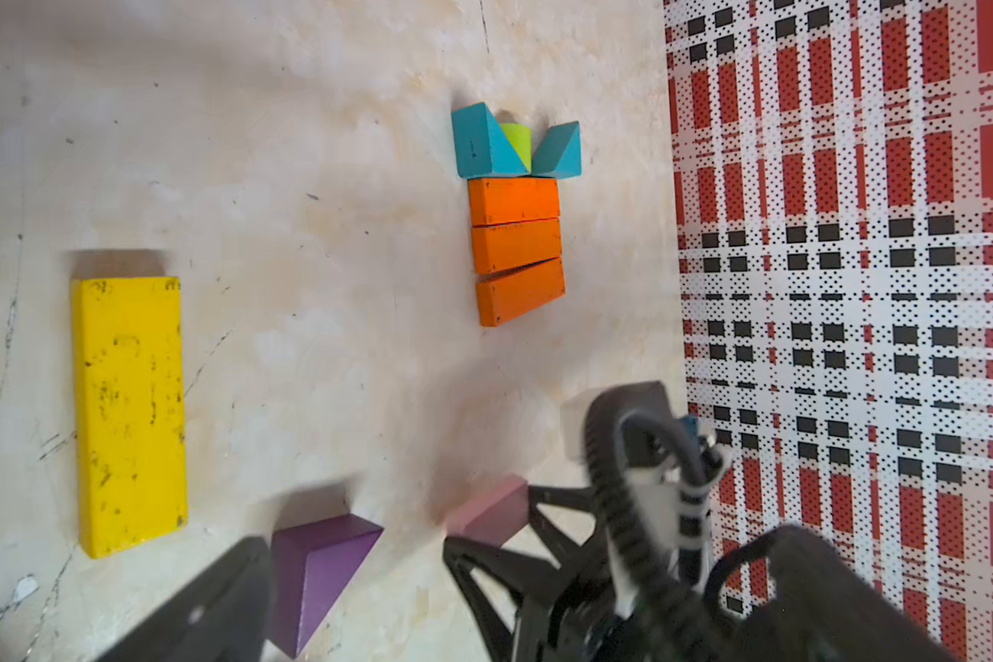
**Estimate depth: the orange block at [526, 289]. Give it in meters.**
0.366 meters.

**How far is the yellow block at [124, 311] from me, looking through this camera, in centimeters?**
17.9 centimeters.

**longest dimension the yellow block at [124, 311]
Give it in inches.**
3.4 inches.

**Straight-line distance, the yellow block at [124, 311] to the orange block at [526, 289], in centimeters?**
23.5 centimeters.

